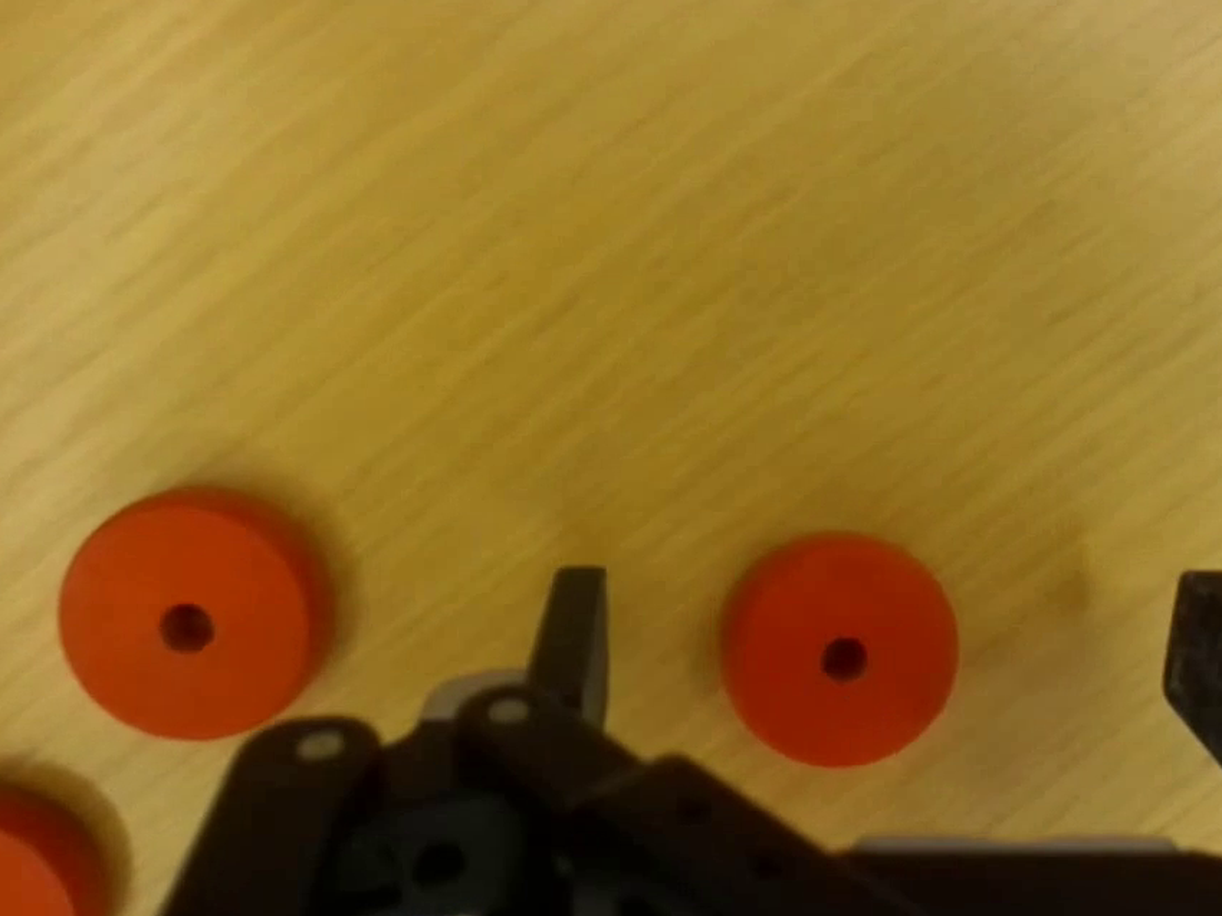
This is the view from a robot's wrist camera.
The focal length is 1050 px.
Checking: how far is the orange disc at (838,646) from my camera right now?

16.6 cm.

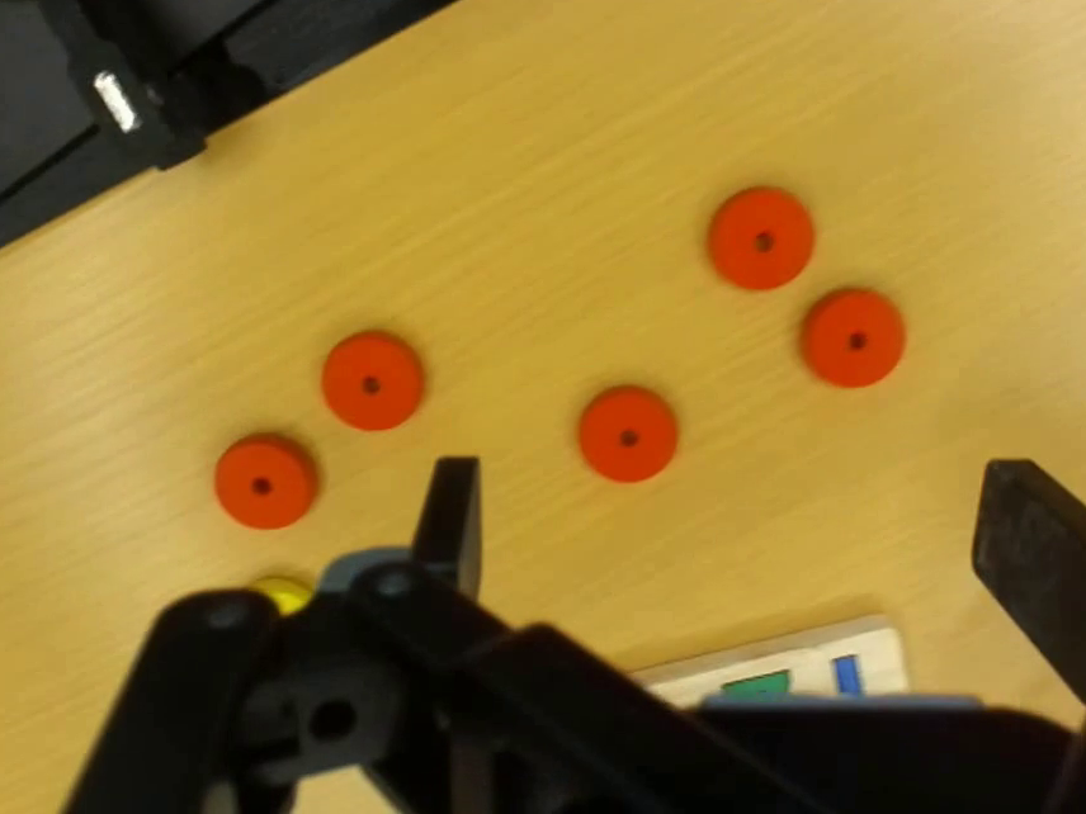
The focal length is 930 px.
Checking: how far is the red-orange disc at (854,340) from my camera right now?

34.5 cm.

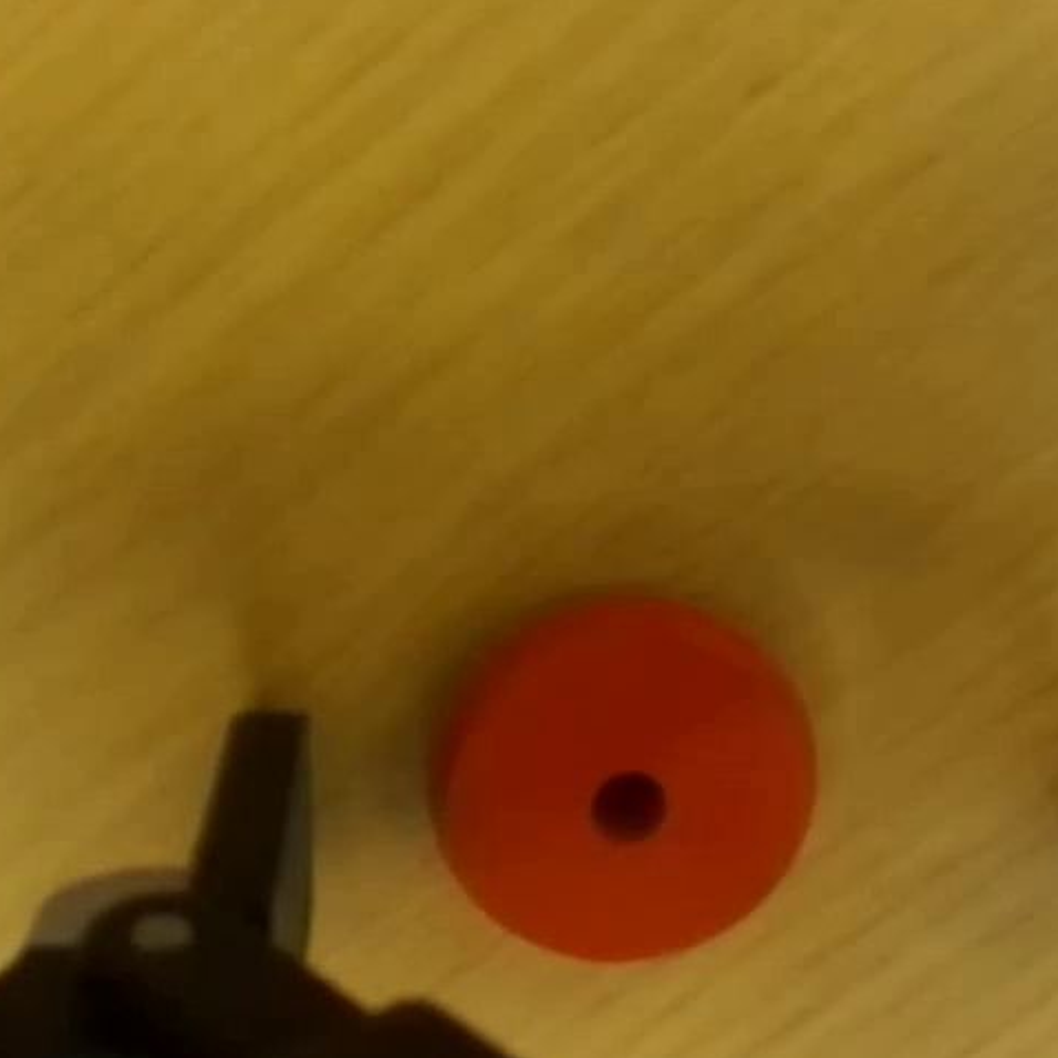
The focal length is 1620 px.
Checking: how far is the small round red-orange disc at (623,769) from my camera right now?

15.4 cm.

